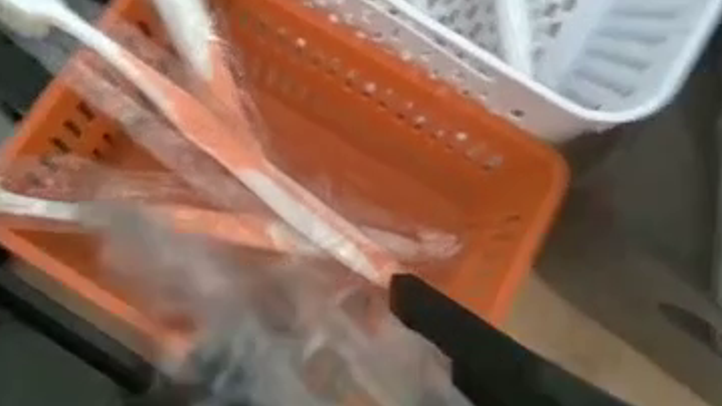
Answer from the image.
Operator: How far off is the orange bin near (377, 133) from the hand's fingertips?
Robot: 135 mm
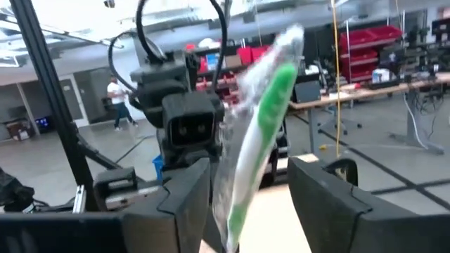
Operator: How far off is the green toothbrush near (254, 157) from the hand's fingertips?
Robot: 7 mm
